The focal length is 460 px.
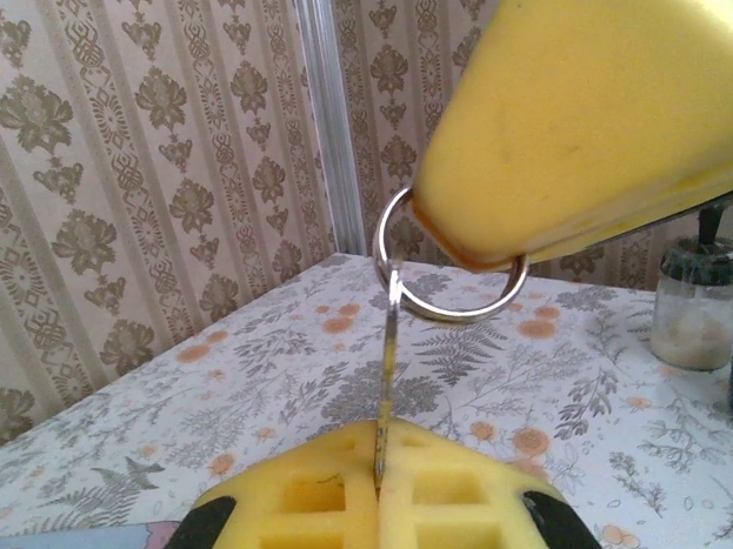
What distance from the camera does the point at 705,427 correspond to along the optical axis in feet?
1.15

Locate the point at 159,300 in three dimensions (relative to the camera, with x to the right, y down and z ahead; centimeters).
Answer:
(-26.5, 3.3, 58.6)

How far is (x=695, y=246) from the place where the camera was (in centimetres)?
38.9

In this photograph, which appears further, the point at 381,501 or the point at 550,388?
the point at 550,388

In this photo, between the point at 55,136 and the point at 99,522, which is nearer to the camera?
the point at 99,522

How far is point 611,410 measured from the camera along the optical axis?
14.96 inches

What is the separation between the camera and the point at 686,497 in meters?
0.30

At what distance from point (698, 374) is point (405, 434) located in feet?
1.44

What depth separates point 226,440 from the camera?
0.41 metres

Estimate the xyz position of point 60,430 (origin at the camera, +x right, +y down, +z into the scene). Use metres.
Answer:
(-0.308, 0.157, 0.458)

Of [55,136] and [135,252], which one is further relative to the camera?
[135,252]

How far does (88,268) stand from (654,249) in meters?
0.69

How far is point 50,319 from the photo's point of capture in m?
0.49

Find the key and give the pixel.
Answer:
(388, 369)

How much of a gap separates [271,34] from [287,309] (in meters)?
0.41

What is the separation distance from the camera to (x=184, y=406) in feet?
1.54

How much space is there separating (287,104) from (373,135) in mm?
147

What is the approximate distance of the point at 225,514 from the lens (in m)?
0.06
